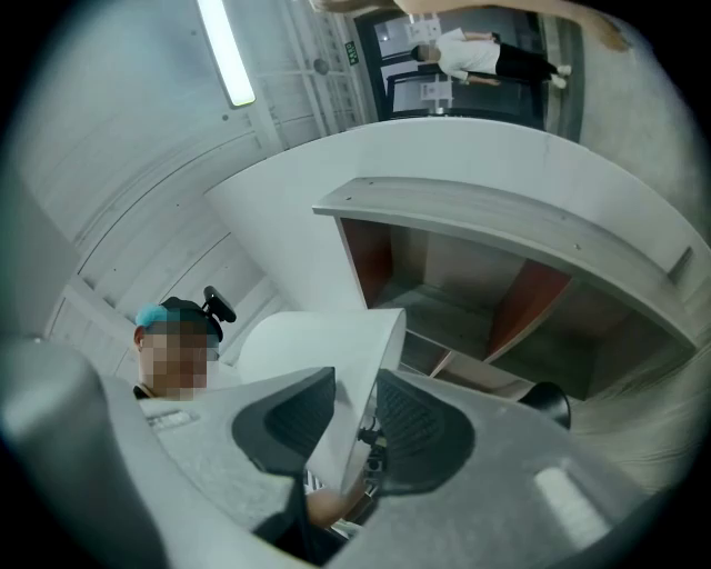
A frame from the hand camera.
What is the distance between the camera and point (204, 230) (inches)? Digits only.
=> 43.7
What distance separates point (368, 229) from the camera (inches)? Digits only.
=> 10.3
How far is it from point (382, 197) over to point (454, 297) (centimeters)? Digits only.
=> 28.2
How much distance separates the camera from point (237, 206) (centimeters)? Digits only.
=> 72.1
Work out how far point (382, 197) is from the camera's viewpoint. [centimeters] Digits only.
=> 19.6
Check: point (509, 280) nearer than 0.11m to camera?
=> No.
